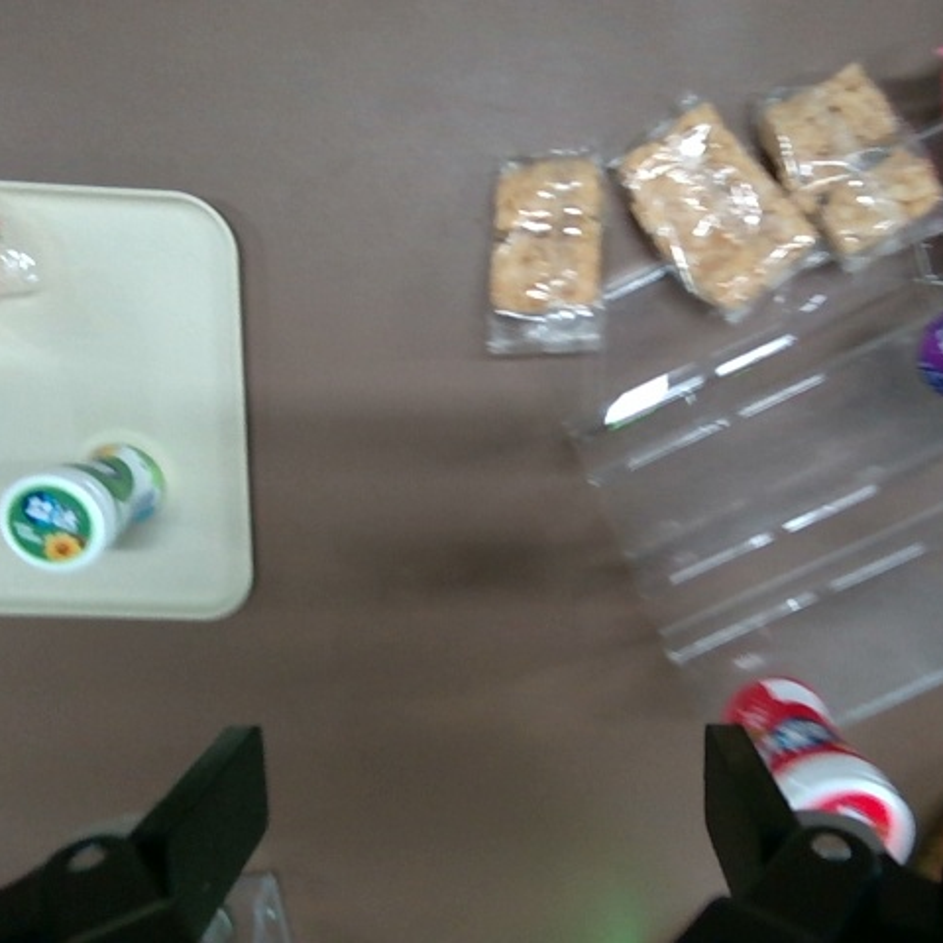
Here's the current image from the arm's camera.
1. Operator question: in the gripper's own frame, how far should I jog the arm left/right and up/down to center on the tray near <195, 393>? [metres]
Shift 0.205 metres left and 0.061 metres up.
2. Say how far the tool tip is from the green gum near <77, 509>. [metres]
It's 0.339 metres.
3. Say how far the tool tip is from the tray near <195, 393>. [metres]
It's 0.386 metres.
